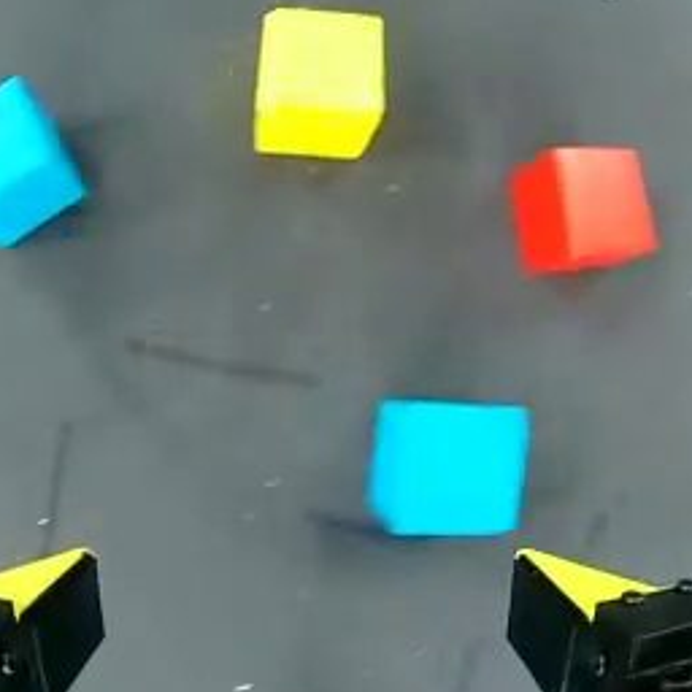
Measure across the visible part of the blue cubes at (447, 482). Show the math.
Actual span ≈ 3.2 cm
Edges: (445, 536), (452, 401)
Apparent span = √((452 − 445)² + (536 − 401)²) = 135 px
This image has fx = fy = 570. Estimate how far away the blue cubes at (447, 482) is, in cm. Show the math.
Distance from the camera = focal length × actual span / apparent span = 570 × 3.2 / 135 = 13.5 cm
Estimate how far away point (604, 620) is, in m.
0.065
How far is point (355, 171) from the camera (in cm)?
15.9
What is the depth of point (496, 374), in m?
0.161
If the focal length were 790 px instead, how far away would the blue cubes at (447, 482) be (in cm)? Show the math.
Distance from the camera = focal length × actual span / apparent span = 790 × 3.2 / 135 = 18.7 cm
